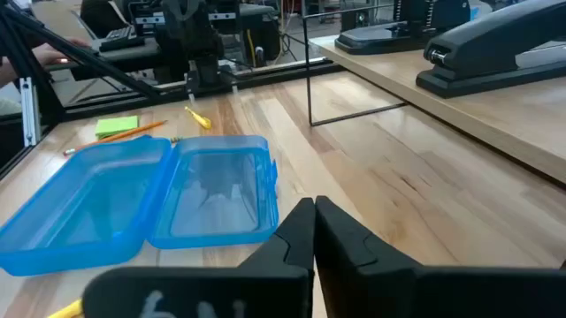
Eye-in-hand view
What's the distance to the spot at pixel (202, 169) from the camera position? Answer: 427 mm.
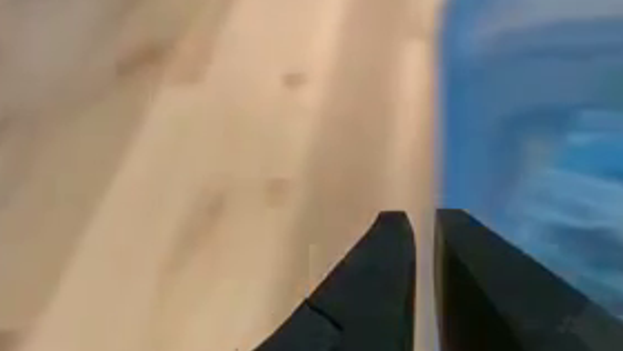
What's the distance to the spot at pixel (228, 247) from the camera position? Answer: 300 mm.
